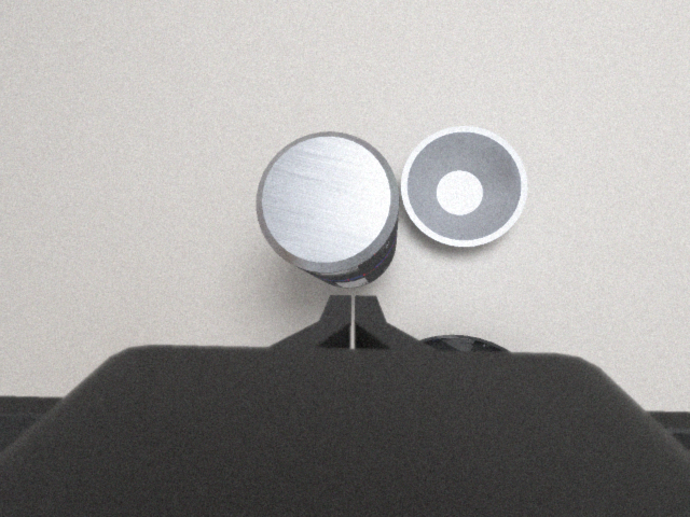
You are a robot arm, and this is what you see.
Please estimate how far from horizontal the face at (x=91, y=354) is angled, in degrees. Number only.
0

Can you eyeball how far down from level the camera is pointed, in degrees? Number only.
81

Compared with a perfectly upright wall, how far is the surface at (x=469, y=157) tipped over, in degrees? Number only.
57

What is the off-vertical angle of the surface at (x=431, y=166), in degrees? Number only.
55

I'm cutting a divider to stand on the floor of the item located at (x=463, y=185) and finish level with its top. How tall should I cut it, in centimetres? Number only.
1.8

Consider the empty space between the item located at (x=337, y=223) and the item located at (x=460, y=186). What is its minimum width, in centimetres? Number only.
1.0

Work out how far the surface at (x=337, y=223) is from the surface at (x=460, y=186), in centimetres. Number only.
14.8

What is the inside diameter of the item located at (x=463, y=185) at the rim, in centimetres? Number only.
7.3

